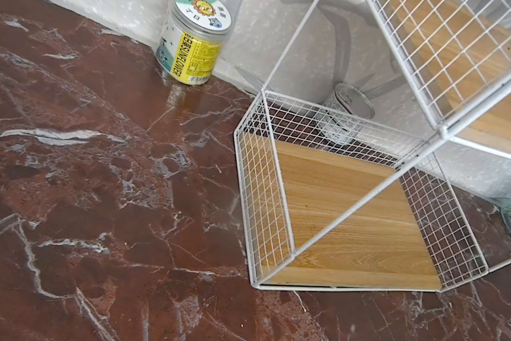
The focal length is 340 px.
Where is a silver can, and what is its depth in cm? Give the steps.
Position in the image: (348, 101)
Edge pixels: (323, 136), (361, 92)
Apparent span = sqrt((361 - 323)^2 + (136 - 92)^2) = 58 px
Physical span ≈ 9.2 cm
Distance from the camera = focal length * physical span / apparent span = 340 * 9.2 / 58 = 53.9 cm
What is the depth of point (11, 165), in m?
0.312
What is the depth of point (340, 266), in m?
0.413
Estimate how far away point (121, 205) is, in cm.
34.0
